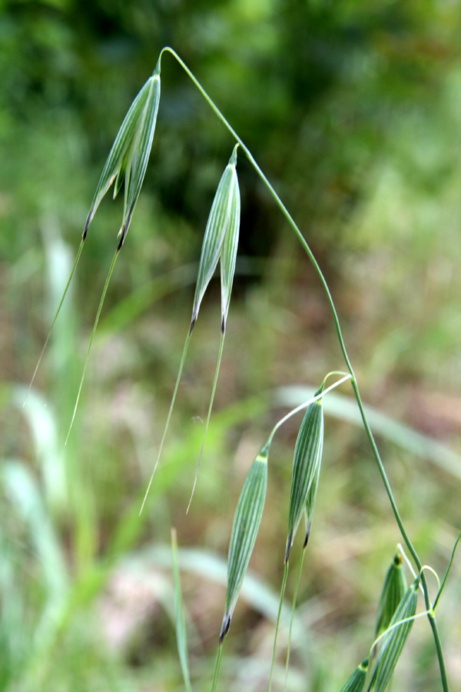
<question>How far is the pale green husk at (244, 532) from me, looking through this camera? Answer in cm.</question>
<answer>10.3</answer>
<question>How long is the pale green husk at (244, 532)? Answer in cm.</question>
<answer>2.5</answer>
